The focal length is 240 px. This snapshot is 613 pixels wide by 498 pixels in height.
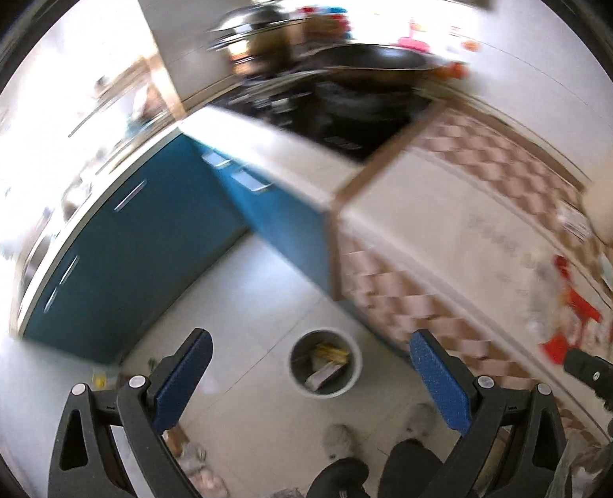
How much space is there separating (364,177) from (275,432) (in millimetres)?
998

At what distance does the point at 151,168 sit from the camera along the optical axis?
2.309 ft

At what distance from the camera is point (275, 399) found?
86.8 centimetres

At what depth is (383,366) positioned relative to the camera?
0.857 meters

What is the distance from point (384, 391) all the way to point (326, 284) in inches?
20.06

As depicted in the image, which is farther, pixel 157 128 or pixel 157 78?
pixel 157 128

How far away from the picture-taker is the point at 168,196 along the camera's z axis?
82.8 centimetres

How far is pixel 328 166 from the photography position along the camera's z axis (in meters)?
0.410

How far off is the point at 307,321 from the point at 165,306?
0.789 meters

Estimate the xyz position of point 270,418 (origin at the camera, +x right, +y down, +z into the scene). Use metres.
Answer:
(-0.153, 0.710, 0.823)

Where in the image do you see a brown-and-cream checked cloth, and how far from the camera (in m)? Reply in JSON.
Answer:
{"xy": [446, 245], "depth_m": 0.298}

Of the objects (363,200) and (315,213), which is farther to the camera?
(315,213)

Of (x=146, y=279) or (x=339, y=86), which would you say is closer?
(x=339, y=86)

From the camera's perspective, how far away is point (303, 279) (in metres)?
1.120

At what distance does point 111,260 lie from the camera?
74.6cm

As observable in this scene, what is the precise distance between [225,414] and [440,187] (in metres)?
1.141

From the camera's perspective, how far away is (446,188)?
0.350m

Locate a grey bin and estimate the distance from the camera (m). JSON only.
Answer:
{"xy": [326, 363], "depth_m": 0.839}

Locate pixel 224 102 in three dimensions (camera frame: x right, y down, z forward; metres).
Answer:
(-0.274, -0.495, 0.670)
